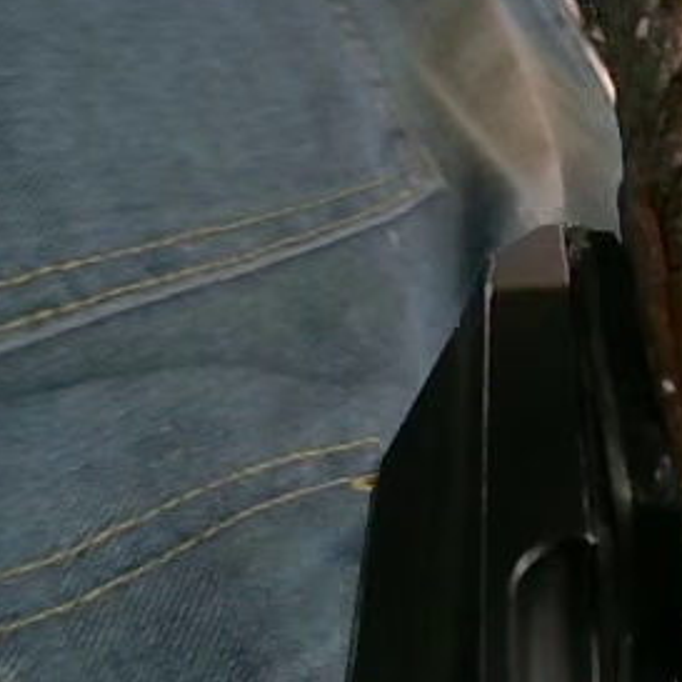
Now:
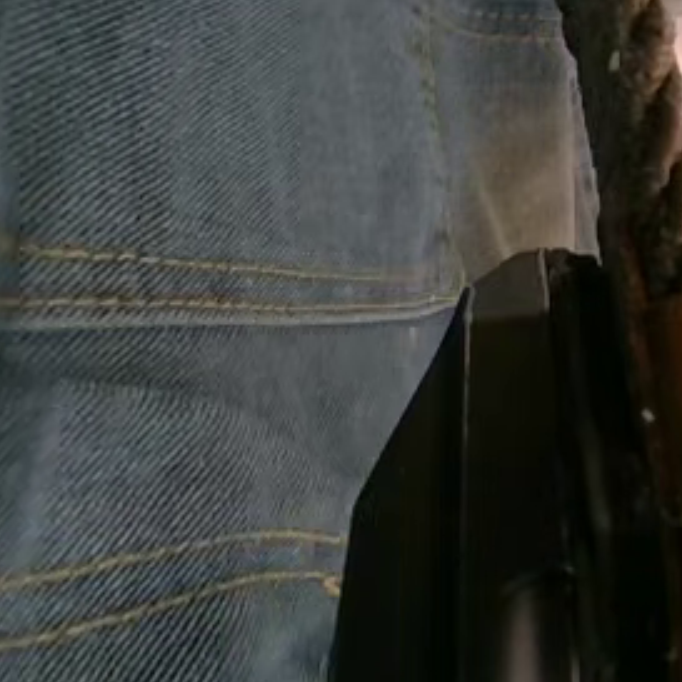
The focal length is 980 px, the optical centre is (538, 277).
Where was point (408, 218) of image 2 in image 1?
[346, 135]
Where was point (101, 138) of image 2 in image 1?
out of view
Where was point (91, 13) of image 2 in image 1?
out of view
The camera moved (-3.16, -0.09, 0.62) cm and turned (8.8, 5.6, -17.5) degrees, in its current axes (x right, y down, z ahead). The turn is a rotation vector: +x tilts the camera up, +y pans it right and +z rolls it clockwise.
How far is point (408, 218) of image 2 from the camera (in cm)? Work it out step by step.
Same point in image 1: (346, 135)
Lens distortion: small
Without the rotation = (346, 135) rotated by (-8.8, -5.6, 17.5) degrees = (279, 217)
Disparity in x = 279 - 408 = -129 px
Pixels from centre = 279 - 538 = -259 px
Depth = (focal length · move right - pixels from centre · move ahead) / disparity = (980 · (-3.16) - (-259) · 0.62) / (-129) = (-3096.8 - (-160.58)) / (-129) = -2936.22 / (-129) = 22.8 cm
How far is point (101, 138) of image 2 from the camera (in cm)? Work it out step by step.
Same point in image 1: out of view, so can't triangulate
Depth by eye ≈ 12.4 cm
